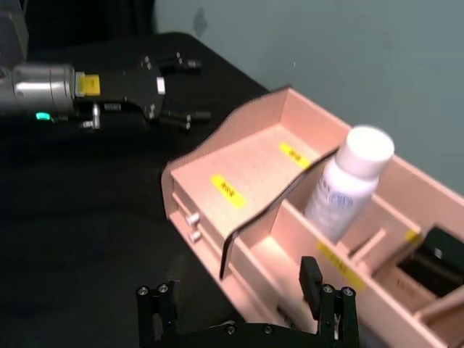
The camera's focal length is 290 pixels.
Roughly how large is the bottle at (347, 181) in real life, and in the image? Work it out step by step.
Real span ≈ 10.0 cm
Edge pixels: (317, 227), (382, 131)
Span in the image = √((382 − 317)² + (227 − 131)²) = 116 px
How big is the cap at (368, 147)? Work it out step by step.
Real span ≈ 4.0 cm
Edge pixels: (352, 174), (379, 129)
Span in the image = √((379 − 352)² + (174 − 129)²) = 52 px
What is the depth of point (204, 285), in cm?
31.5
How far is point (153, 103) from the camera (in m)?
0.33
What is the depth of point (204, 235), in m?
0.31
